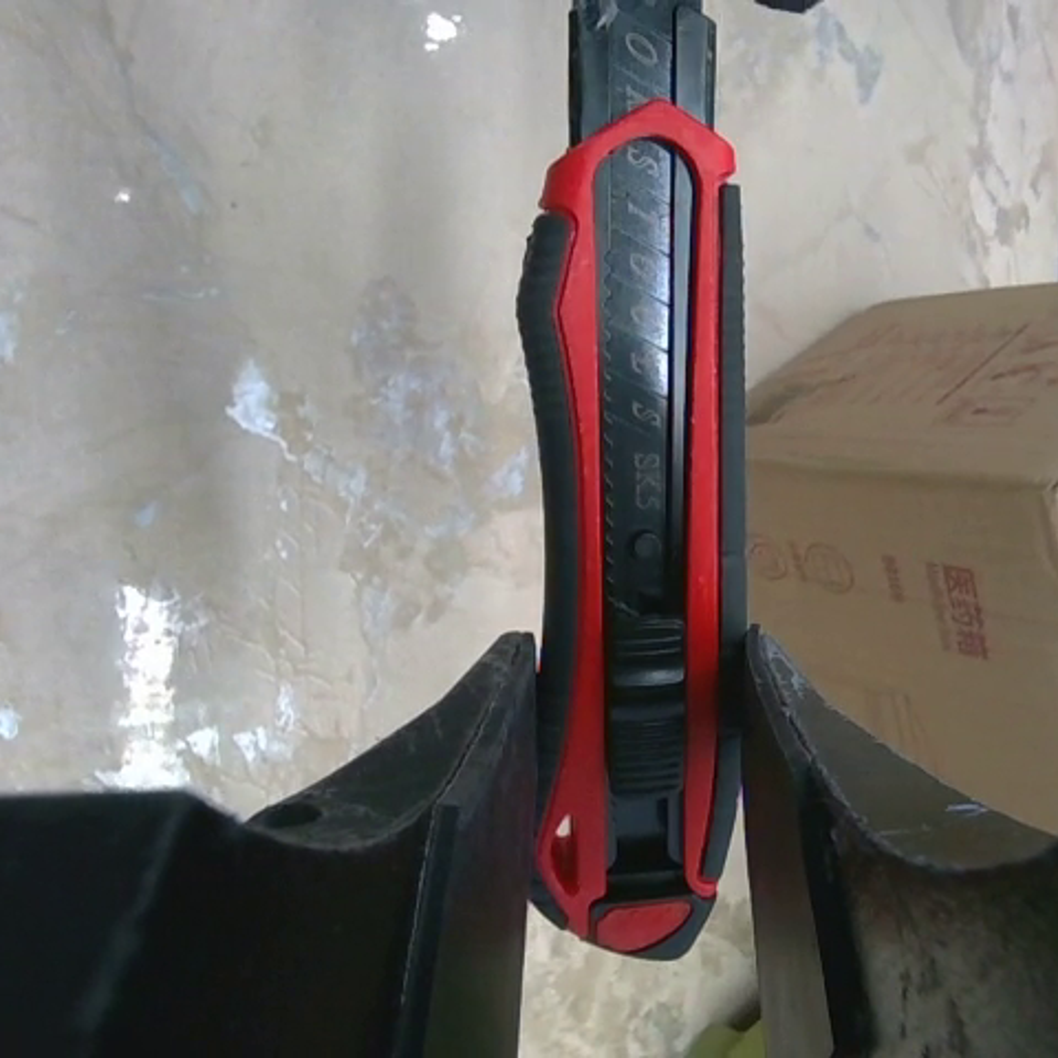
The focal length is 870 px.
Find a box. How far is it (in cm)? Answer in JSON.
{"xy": [1010, 501], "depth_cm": 26.5}
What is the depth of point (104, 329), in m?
0.251
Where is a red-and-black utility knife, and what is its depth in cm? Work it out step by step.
Position in the image: (633, 265)
Endpoints: (543, 480), (744, 477)
Size in the image = sqrt((744 - 543)**2 + (480 - 477)**2) = 201 px
Physical size ~ 3.1 cm
Distance = focal length * physical size / size in the image = 870 * 3.1 / 201 = 13.4 cm
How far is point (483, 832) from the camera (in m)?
0.083
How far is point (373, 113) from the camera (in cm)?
29.4
